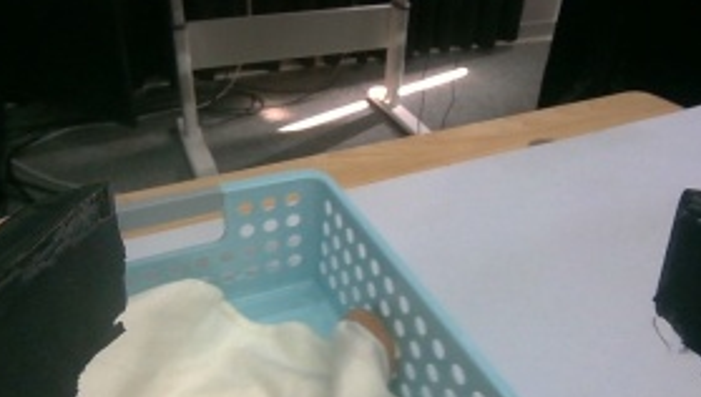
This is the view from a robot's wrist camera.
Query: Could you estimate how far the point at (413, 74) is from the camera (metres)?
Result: ~2.39 meters
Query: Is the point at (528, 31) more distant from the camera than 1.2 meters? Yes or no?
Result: Yes
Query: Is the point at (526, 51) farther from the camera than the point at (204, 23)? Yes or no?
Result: Yes
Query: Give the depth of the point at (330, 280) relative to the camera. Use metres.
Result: ~0.35 meters
